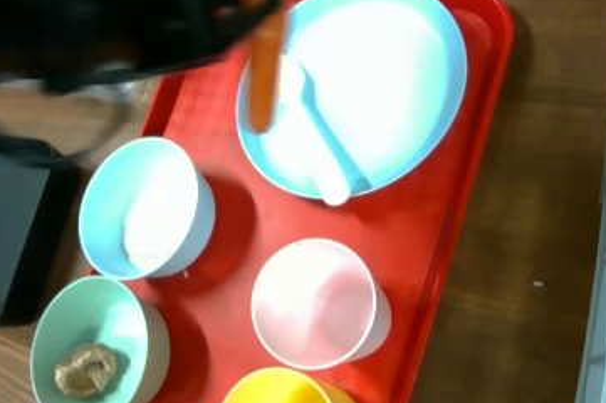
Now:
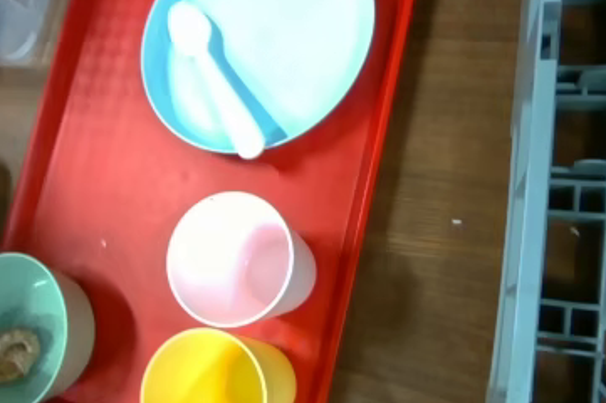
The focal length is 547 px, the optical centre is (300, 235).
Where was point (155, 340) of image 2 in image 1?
[233, 373]
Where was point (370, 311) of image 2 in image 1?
[443, 365]
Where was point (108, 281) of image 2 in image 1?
[188, 313]
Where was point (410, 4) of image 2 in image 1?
[503, 65]
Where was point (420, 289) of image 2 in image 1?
[496, 349]
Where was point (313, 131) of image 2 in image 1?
[398, 183]
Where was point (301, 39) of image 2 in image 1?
[391, 94]
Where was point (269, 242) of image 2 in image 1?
[348, 289]
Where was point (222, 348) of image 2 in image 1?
[295, 388]
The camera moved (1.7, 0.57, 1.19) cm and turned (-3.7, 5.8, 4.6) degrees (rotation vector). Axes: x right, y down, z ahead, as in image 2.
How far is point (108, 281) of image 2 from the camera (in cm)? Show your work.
In image 1: (188, 313)
Lens distortion: small
Without the rotation = (188, 313) rotated by (3.7, -5.8, -4.6) degrees = (135, 290)
Parallax in x = 135 − 108 = 27 px
Pixels from centre = 135 − 300 = -165 px
Depth = (focal length × move right − pixels from centre × move ahead) ÷ parallax = (547 × 1.7 − (-165) × 1.19) ÷ 27 = (929.9 − (-196.35)) ÷ 27 = 1126.25 ÷ 27 = 41.7 cm
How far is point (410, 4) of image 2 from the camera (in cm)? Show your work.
In image 1: (503, 65)
Lens distortion: small
Without the rotation = (503, 65) rotated by (3.7, -5.8, -4.6) degrees = (431, 18)
Parallax in x = 431 − 410 = 21 px
Pixels from centre = 431 − 300 = 131 px
Depth = (focal length × move right − pixels from centre × move ahead) ÷ parallax = (547 × 1.7 − 131 × 1.19) ÷ 21 = (929.9 − 155.89) ÷ 21 = 774.01 ÷ 21 = 36.9 cm
